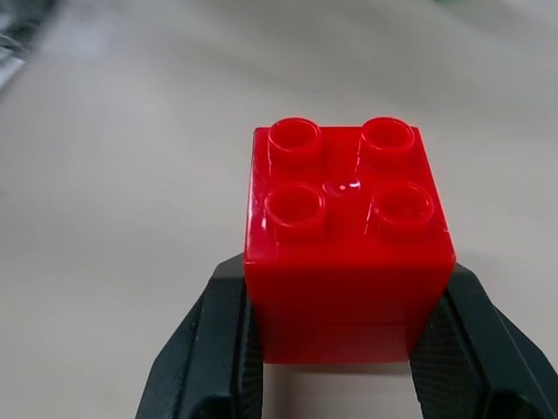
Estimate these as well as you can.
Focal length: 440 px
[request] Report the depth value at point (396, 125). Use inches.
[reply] 3.1
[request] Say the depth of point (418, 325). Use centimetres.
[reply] 7.6
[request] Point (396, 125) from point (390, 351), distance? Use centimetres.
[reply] 4.3
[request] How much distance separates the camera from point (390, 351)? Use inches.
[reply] 3.2
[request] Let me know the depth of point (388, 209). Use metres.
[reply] 0.068
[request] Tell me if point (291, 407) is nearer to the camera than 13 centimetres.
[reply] yes
